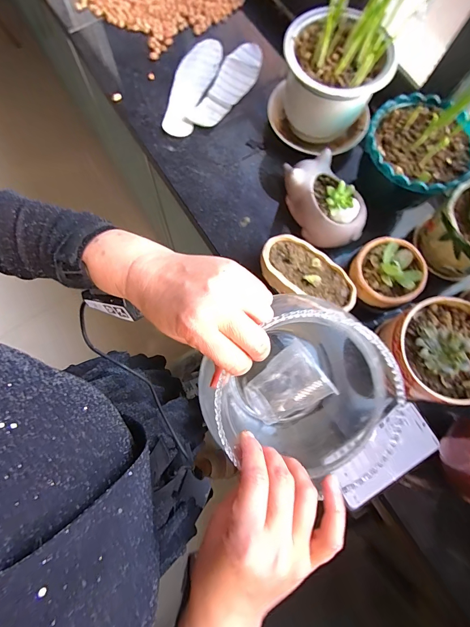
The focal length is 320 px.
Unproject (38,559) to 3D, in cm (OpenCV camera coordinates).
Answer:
(-10.9, 13.5, 16.7)

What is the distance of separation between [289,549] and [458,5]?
0.717 meters

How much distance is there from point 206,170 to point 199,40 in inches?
11.18

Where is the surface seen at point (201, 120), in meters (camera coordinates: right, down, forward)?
(-0.061, -0.345, 0.560)

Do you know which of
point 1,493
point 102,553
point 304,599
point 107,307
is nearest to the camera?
point 1,493

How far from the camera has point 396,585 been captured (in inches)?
28.26

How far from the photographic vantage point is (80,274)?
0.869 feet

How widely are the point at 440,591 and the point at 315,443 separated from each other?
2.087ft

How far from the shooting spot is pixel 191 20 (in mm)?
607

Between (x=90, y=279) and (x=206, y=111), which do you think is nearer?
(x=90, y=279)

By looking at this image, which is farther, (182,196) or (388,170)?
(182,196)

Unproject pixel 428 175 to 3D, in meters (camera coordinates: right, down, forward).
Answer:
(0.254, -0.183, 0.432)

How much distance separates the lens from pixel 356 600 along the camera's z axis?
2.377 ft

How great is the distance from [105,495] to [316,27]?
62.8 cm

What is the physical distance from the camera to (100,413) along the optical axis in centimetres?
24.0

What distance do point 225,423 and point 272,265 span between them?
0.253m

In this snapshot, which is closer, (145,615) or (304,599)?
(145,615)

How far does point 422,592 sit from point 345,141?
2.971ft

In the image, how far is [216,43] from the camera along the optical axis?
596mm

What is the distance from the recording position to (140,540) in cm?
22.3

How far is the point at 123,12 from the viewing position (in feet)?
1.970

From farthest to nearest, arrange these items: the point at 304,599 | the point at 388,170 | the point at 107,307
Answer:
the point at 304,599
the point at 388,170
the point at 107,307

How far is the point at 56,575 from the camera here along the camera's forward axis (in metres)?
0.172
